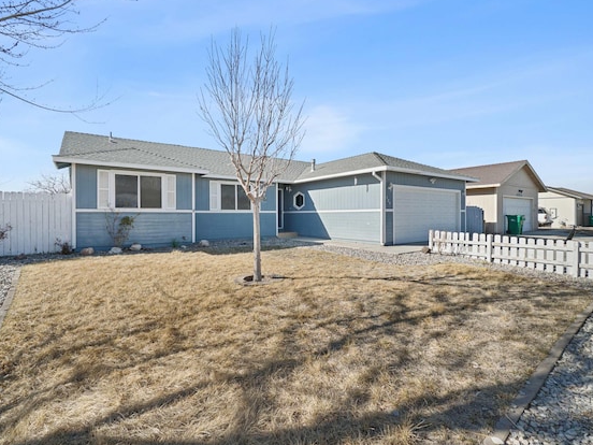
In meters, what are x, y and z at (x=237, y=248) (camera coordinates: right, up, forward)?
(-2.03, -0.91, 10.91)

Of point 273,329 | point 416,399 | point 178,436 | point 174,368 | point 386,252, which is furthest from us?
point 386,252

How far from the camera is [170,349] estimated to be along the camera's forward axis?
3276mm

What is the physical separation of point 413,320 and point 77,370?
3685mm

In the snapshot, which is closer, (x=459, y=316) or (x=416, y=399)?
(x=416, y=399)

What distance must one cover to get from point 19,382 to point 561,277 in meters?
8.86

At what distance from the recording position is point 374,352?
3209mm

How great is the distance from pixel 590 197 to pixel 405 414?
38.7 m

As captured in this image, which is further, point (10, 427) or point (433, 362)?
point (433, 362)

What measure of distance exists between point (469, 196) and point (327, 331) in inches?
767

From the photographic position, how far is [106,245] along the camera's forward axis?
1055cm

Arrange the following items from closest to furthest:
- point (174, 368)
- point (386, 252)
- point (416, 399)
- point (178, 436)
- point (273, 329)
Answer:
point (178, 436)
point (416, 399)
point (174, 368)
point (273, 329)
point (386, 252)

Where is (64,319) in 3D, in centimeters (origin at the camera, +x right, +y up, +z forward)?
(-298, -125, 408)

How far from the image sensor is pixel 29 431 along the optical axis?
209cm

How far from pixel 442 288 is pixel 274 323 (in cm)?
326

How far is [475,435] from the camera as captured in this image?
6.66 feet

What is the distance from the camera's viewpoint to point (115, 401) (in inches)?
94.6

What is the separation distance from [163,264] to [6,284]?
2.79 metres

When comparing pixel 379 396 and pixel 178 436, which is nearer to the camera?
pixel 178 436

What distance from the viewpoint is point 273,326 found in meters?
3.86

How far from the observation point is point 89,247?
403 inches

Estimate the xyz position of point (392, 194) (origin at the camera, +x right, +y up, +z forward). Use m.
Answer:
(3.77, 1.12, 12.10)

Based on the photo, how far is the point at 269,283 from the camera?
231 inches
